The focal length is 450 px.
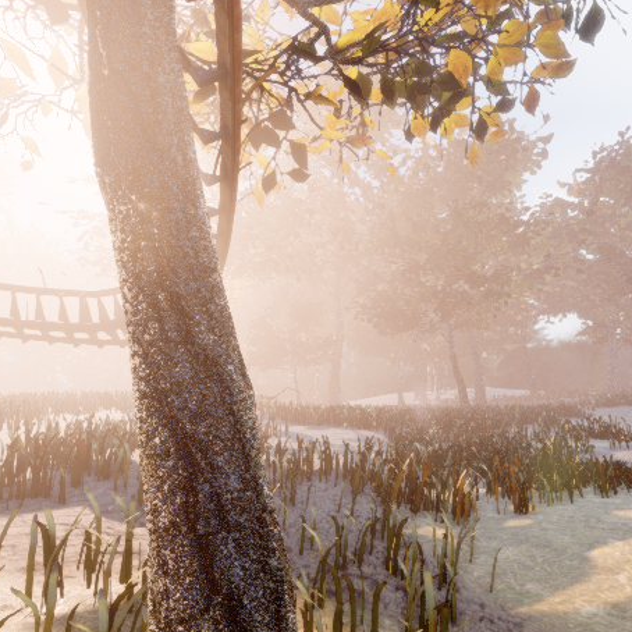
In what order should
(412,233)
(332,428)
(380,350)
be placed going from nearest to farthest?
(332,428) < (412,233) < (380,350)

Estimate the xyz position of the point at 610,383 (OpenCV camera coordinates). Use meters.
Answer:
(43.30, 10.03, 62.25)

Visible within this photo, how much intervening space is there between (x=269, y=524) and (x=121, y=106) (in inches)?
98.0

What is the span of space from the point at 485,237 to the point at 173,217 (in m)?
46.2

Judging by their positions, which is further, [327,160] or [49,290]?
[327,160]

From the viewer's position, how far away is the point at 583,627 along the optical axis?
15.6 feet

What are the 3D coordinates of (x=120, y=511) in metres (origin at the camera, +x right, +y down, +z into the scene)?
(-3.63, 3.68, 8.26)

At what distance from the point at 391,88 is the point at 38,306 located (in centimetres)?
1578

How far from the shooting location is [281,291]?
49916mm

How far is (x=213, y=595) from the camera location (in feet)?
6.35

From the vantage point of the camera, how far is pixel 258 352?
1885 inches

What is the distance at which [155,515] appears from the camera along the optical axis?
7.31 ft

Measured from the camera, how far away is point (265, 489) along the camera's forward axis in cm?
233

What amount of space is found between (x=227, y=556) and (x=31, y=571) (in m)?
4.38

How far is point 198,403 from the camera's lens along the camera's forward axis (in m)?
2.30

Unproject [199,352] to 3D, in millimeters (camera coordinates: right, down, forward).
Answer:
(-616, 208, 2420)

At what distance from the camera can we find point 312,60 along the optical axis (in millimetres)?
7311

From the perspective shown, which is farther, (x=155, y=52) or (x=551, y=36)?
(x=551, y=36)

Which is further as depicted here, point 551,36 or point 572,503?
point 572,503

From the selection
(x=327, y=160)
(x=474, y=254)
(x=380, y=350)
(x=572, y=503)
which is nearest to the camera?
(x=572, y=503)

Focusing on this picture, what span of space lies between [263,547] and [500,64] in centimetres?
892

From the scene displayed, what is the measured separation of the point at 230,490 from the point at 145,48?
8.59 feet

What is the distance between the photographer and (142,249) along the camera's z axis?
2577mm
